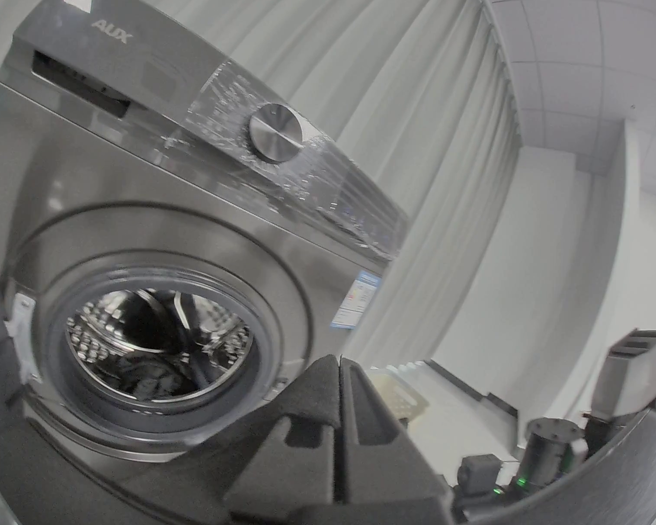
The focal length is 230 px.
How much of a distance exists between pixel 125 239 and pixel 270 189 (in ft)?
0.512

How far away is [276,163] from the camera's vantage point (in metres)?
0.211

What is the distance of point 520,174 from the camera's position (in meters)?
2.106

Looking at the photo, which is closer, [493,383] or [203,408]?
[203,408]

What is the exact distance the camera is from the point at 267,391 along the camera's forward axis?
0.366 meters

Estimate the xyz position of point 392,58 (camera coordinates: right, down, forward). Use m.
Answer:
(0.263, -0.817, 0.671)

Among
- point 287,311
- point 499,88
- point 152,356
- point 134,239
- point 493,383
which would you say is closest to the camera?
point 134,239

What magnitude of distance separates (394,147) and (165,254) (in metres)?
0.923

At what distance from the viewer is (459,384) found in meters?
2.043

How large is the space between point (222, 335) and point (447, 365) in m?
2.431

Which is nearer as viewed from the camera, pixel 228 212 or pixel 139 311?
pixel 228 212

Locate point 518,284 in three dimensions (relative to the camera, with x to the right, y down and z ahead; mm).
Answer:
(2004, 274, 1931)

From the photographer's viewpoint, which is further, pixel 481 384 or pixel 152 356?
pixel 481 384

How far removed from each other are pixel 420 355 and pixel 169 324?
2151mm

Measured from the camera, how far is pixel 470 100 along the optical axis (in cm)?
107.8

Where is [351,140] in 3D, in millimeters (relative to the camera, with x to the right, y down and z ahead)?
(83, -435, 730)

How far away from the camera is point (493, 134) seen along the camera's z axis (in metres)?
1.459

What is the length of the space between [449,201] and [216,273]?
4.656ft

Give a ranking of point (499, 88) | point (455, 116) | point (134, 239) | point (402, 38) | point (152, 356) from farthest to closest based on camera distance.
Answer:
point (499, 88), point (455, 116), point (402, 38), point (152, 356), point (134, 239)

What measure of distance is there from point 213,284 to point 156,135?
0.162 metres

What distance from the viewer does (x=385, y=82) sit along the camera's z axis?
0.702 m

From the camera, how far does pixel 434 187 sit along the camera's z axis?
44.37 inches

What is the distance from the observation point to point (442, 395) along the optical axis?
1.741 meters
